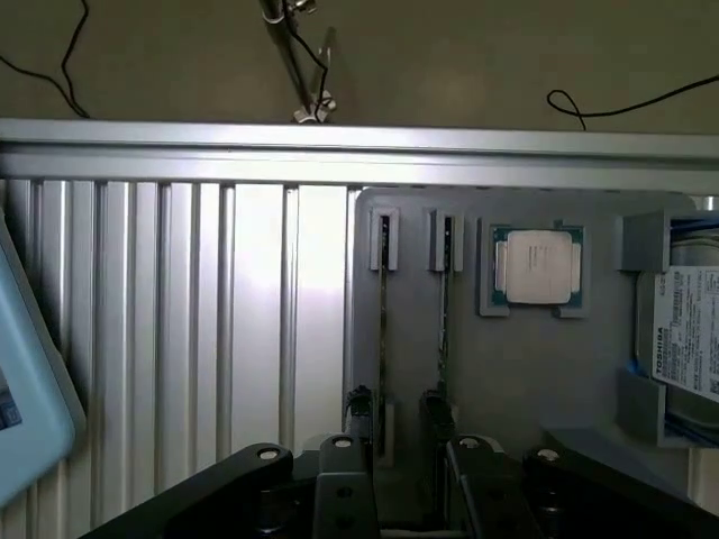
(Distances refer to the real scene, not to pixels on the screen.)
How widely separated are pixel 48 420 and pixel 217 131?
0.617ft

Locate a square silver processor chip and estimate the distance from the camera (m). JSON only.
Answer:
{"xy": [537, 267], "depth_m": 0.250}

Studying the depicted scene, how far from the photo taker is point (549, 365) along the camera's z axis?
264mm

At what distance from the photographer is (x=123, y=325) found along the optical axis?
274mm

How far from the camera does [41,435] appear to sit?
0.236 metres

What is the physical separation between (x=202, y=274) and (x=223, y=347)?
4.7cm

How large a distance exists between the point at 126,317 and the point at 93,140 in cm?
11.1

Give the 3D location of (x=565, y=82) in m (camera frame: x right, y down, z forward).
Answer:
(0.523, -0.486, 1.107)

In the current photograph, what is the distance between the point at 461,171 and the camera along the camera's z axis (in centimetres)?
27.2

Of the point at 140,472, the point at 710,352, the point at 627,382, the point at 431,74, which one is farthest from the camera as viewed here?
the point at 431,74

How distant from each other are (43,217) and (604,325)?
1.158 feet

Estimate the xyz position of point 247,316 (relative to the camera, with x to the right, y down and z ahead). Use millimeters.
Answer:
(-69, 26, 275)

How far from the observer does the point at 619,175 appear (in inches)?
10.75

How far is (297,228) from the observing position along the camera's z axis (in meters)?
0.276

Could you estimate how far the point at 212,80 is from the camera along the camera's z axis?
44.00 inches

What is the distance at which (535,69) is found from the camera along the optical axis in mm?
1108

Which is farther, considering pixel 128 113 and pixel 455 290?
pixel 128 113

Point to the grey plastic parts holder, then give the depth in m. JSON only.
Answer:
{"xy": [506, 382], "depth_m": 0.264}

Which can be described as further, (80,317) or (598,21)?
(598,21)
